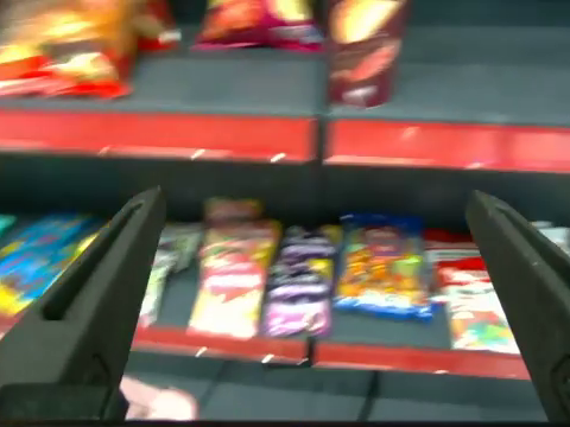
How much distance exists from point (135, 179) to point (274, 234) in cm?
32.1

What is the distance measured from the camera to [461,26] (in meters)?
0.574

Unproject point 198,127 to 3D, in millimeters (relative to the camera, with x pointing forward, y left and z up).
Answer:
(383, 84, 84)

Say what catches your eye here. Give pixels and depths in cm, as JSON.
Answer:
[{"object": "maroon can", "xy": [365, 53], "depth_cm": 34.6}]

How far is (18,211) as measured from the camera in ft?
3.005

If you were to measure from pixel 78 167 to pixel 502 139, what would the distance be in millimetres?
791

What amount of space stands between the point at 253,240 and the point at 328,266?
0.156 meters

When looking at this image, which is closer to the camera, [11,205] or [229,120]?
[229,120]

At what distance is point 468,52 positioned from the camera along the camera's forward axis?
0.499 m

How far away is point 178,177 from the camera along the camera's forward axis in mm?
819

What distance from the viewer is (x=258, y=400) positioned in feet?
3.074

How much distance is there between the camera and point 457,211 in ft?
2.622

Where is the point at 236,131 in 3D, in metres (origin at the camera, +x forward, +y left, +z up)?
(0.379, 0.046, 0.080)

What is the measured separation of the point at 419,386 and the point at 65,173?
3.162ft

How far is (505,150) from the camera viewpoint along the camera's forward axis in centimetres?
35.5

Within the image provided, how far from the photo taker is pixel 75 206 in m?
0.910

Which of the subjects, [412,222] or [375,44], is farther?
[412,222]

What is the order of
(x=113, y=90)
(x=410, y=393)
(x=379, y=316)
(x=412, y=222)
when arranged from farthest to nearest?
1. (x=410, y=393)
2. (x=412, y=222)
3. (x=379, y=316)
4. (x=113, y=90)
